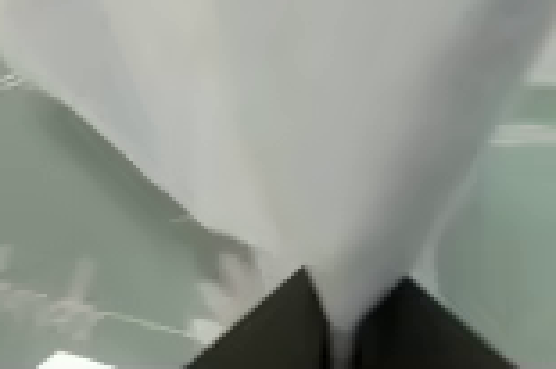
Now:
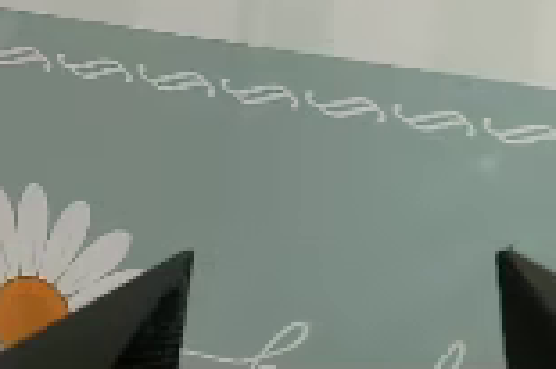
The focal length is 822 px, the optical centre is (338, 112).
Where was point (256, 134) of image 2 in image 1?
[530, 182]
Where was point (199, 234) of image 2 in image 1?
[472, 293]
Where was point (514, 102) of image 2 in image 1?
out of view
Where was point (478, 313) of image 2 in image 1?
out of view
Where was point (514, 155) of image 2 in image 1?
out of view
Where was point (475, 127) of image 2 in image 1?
out of view
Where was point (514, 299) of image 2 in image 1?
on the gripper
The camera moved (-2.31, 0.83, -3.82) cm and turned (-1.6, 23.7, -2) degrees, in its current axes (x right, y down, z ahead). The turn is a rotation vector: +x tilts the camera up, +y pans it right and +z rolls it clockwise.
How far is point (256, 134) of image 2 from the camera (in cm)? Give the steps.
Same point in image 1: (530, 182)
Lens distortion: small
Corrected for the turn = (530, 182) rotated by (1.6, -23.7, 2) degrees = (183, 159)
Disparity in x = 183 - 256 = -73 px
Pixels from centre = 183 - 338 = -155 px
Depth = (focal length * move right - pixels from centre * move ahead) / disparity = (822 * (-2.31) - (-155) * (-3.82)) / (-73) = (-1898.82 - 592.1) / (-73) = -2490.92 / (-73) = 34.1 cm
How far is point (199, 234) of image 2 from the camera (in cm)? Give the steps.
Same point in image 1: (472, 293)
Lens distortion: small
Corrected for the turn = (472, 293) rotated by (1.6, -23.7, 2) degrees = (120, 271)
Disparity in x = 120 - 199 = -79 px
Pixels from centre = 120 - 338 = -218 px
Depth = (focal length * move right - pixels from centre * move ahead) / disparity = (822 * (-2.31) - (-218) * (-3.82)) / (-79) = (-1898.82 - 832.76) / (-79) = -2731.58 / (-79) = 34.6 cm
